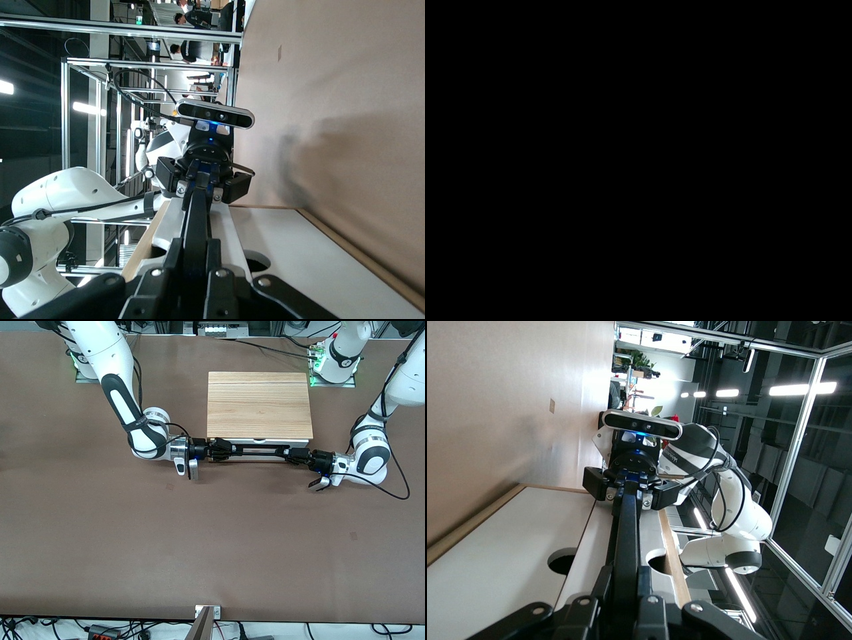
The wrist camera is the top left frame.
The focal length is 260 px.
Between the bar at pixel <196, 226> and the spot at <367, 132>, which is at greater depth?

the spot at <367, 132>

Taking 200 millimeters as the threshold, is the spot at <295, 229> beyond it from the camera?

yes

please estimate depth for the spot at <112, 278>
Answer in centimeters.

11.1 centimeters

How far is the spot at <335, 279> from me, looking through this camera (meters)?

0.199 meters

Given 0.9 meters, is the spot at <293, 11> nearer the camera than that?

yes

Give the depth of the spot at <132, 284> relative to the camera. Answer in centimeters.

11.6 centimeters

